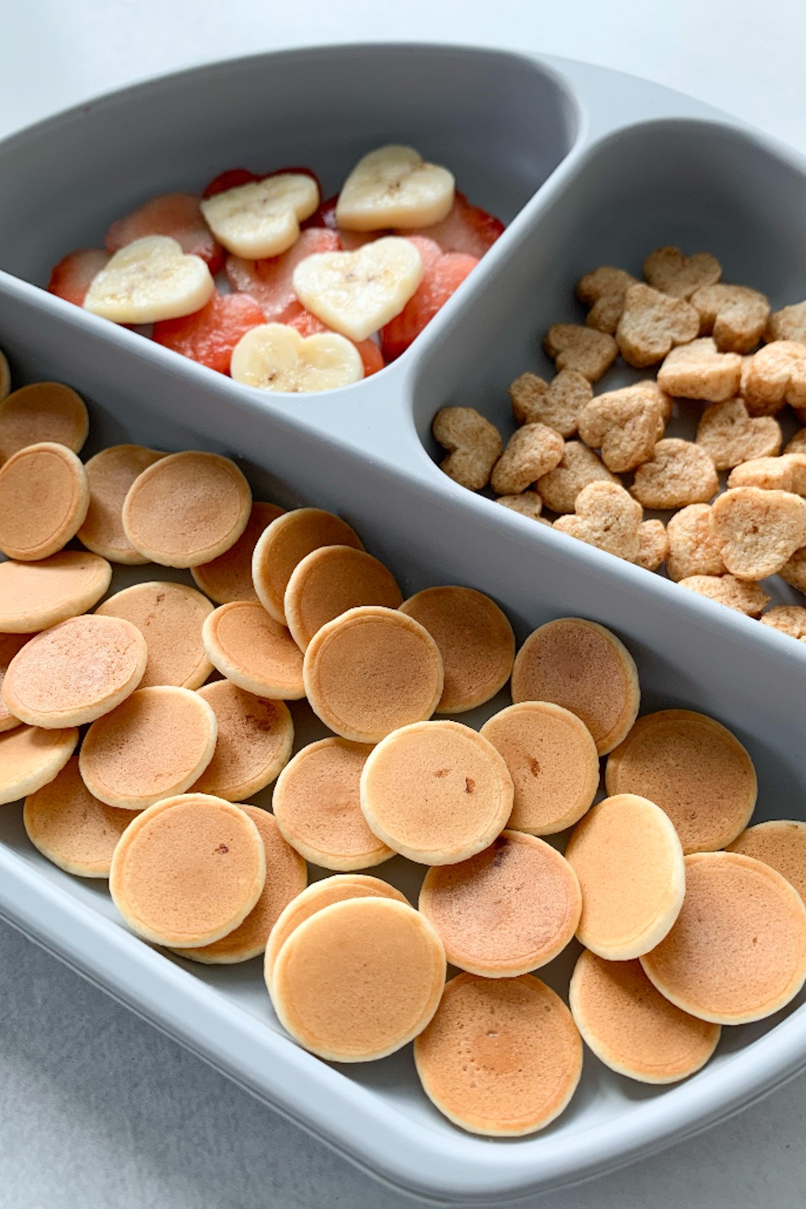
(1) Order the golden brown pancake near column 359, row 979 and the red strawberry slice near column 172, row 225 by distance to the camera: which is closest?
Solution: The golden brown pancake
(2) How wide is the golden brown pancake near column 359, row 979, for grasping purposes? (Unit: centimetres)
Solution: 3.3 cm
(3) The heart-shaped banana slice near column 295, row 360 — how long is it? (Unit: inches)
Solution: 1.2 in
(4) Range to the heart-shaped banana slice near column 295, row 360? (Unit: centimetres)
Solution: 36.0 cm
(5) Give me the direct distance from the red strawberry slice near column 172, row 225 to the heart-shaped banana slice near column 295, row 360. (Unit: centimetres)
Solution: 5.9 cm
